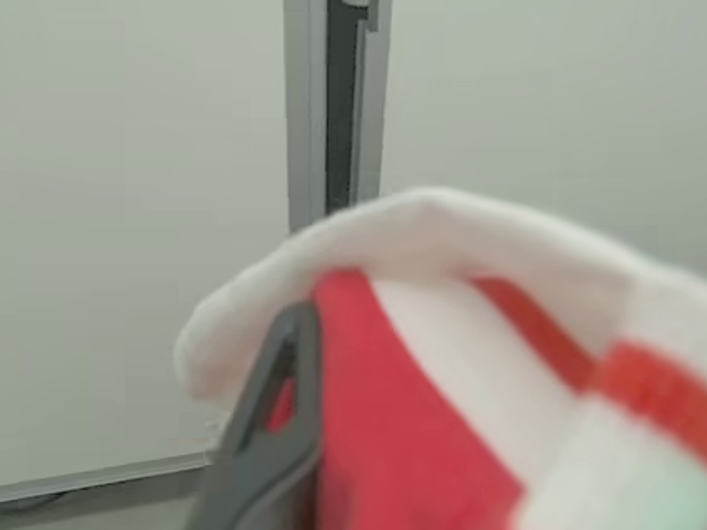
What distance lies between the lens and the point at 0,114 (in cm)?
55.5

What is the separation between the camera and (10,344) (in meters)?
0.651

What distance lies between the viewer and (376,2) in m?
0.584

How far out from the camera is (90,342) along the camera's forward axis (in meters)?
0.671

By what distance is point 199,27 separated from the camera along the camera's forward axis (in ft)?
1.835

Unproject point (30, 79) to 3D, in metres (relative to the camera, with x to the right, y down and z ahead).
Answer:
(-0.219, -0.126, 0.548)

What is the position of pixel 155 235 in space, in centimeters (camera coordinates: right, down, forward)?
(-15.5, -2.3, 63.4)

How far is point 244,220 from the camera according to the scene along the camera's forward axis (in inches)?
25.53

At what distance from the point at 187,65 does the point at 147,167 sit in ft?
0.273

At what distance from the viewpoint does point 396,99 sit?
63.0 centimetres

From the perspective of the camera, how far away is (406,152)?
0.657m

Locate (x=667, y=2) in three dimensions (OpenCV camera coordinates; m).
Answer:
(0.241, -0.202, 0.637)

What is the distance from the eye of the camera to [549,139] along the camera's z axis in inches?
26.80

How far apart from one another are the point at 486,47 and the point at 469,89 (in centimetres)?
3.4

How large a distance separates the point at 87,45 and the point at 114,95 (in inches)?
1.52
